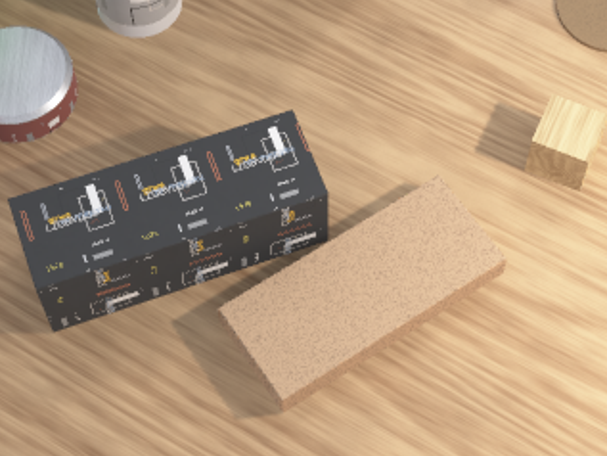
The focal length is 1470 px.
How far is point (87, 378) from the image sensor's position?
1008 mm

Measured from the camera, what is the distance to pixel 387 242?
1.024 m

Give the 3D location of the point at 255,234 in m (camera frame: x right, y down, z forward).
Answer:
(-0.032, 0.005, 1.004)

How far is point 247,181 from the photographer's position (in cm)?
99.5

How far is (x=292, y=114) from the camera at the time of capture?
1.018 meters

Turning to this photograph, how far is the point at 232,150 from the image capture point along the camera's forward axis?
39.60 inches

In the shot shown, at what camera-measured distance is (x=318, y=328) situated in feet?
3.264

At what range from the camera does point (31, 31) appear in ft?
3.595

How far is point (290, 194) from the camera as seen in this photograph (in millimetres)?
990

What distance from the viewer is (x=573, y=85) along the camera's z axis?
111.0 centimetres
